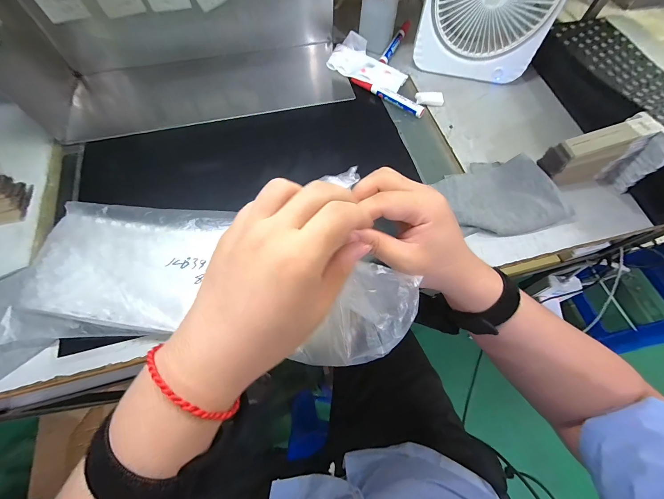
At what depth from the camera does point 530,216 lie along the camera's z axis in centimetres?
37.7

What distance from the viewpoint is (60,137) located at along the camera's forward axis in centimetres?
43.9

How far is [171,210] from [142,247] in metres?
0.058

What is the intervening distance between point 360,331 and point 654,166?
462mm

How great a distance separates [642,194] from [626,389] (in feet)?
0.980

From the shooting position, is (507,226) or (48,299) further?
(507,226)

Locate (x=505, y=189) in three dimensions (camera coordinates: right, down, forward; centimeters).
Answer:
(24.7, -8.6, 39.7)

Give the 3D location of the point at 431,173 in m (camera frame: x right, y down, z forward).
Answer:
(0.152, -0.115, 0.423)

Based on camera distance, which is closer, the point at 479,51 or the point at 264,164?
the point at 264,164

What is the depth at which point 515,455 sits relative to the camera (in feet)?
2.243

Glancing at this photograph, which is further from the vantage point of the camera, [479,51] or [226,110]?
[226,110]

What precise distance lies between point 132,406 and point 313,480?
331 millimetres

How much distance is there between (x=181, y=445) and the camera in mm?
165

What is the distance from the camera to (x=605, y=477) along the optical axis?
0.769ft

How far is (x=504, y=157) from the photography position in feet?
1.399

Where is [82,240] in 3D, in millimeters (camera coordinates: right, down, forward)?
(-302, -11, 338)

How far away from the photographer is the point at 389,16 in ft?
1.629

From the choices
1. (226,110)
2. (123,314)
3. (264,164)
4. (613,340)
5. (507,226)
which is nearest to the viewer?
(123,314)

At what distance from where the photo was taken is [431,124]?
1.537 ft

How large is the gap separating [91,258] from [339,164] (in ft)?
1.111

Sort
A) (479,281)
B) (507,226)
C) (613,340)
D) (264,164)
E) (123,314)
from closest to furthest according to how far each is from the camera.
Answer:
(479,281), (123,314), (507,226), (264,164), (613,340)

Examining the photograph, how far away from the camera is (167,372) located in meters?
0.151

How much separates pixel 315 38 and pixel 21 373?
682 millimetres
